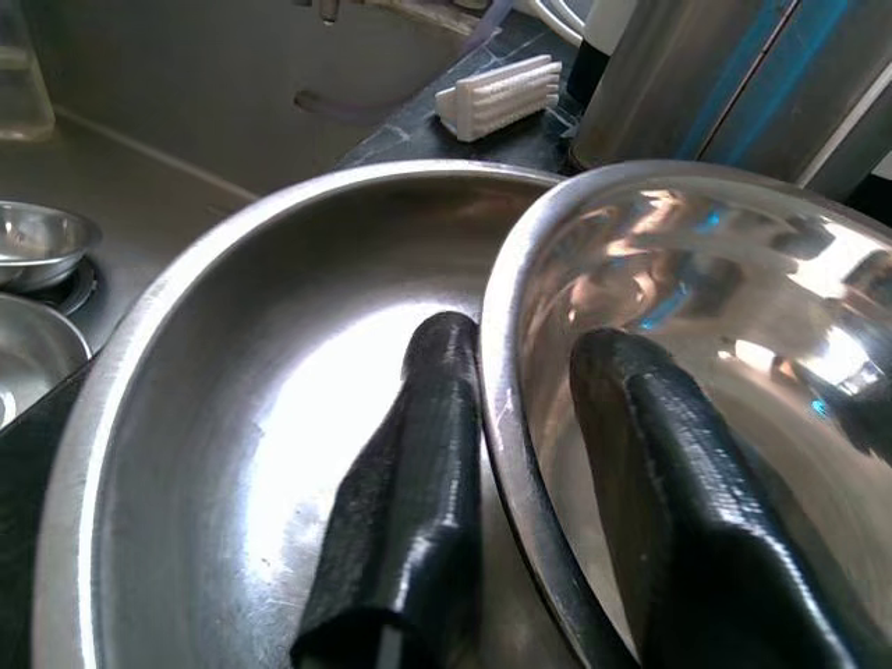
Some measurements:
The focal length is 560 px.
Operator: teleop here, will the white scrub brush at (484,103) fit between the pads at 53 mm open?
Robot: yes
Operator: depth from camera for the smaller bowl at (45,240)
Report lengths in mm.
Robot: 415 mm
